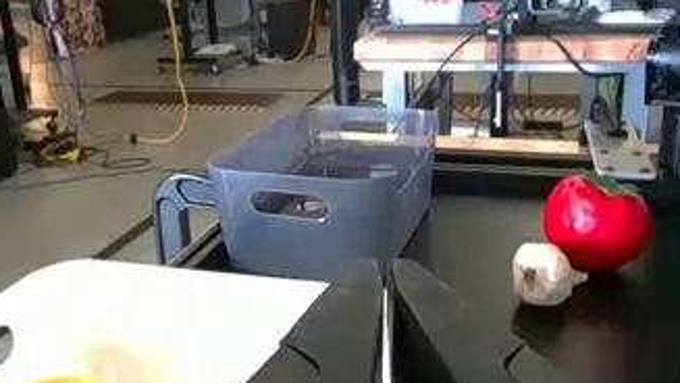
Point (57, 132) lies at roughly 401.2 centimeters from the camera.
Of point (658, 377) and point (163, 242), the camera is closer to point (658, 377).
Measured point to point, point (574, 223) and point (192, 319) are 26.6 centimeters apart.
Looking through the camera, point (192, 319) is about 32.8 centimeters away.
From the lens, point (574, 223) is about 45.6 centimeters away.
